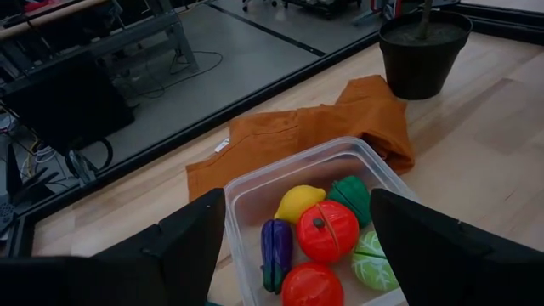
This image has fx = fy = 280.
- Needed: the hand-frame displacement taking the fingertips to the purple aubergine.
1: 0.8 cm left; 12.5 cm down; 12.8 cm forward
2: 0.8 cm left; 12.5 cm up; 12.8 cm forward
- 1
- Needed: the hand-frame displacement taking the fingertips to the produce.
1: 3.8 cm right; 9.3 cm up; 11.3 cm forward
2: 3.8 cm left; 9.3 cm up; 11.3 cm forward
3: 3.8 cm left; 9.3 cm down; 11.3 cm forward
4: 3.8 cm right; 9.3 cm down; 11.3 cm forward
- 4
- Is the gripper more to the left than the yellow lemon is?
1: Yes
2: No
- 1
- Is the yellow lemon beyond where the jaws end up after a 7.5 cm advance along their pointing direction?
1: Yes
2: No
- 1
